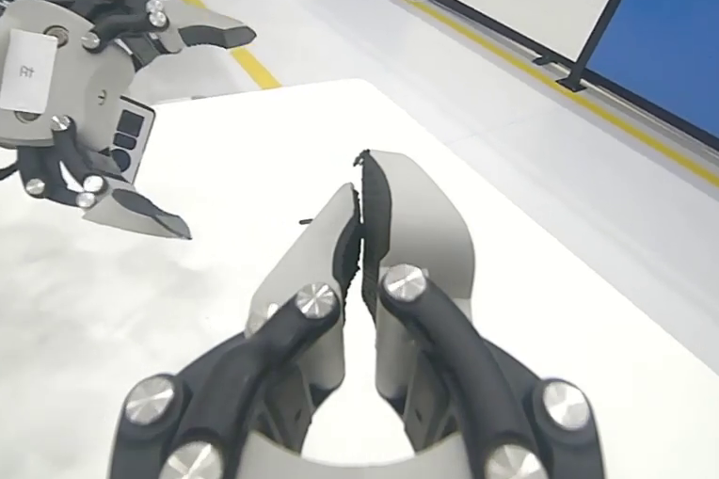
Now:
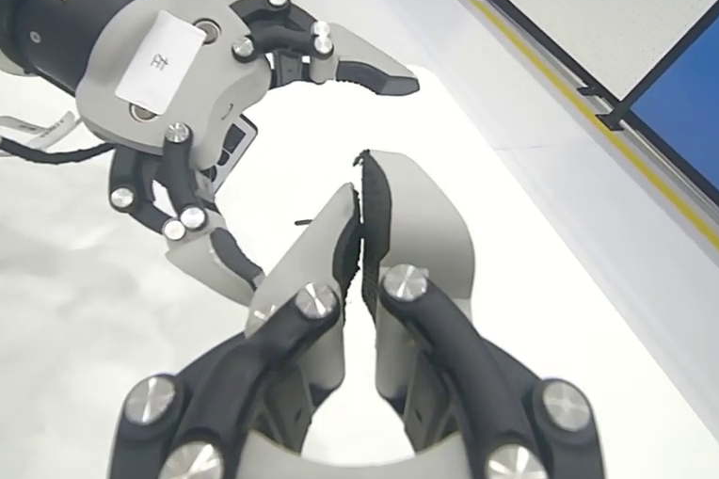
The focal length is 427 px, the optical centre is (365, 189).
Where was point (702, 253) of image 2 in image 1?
[690, 187]
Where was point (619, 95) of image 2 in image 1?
[573, 57]
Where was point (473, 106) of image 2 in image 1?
[435, 102]
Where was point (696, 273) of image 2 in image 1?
[689, 207]
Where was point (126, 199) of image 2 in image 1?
moved
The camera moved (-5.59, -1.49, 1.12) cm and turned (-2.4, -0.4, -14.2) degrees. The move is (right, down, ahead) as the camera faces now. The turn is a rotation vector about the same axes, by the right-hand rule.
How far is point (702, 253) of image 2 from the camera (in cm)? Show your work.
Match in image 1: (690, 187)
Lens distortion: small
Corrected for the turn = (690, 187) rotated by (2.4, 0.4, 14.2) degrees = (686, 250)
Shift in x = 686 - 702 = -16 px
Pixels from centre = 686 - 365 = 321 px
Depth = (focal length × move right - pixels from centre × move ahead) / shift = (427 × (-5.59) - 321 × 1.12) / (-16) = (-2386.93 - 359.52) / (-16) = -2746.45 / (-16) = 171.7 cm
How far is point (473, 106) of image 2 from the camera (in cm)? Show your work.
Match in image 1: (435, 102)
Lens distortion: small
Corrected for the turn = (435, 102) rotated by (2.4, 0.4, 14.2) degrees = (460, 104)
Shift in x = 460 - 473 = -13 px
Pixels from centre = 460 - 365 = 95 px
Depth = (focal length × move right - pixels from centre × move ahead) / shift = (427 × (-5.59) - 95 × 1.12) / (-13) = (-2386.93 - 106.4) / (-13) = -2493.33 / (-13) = 191.8 cm
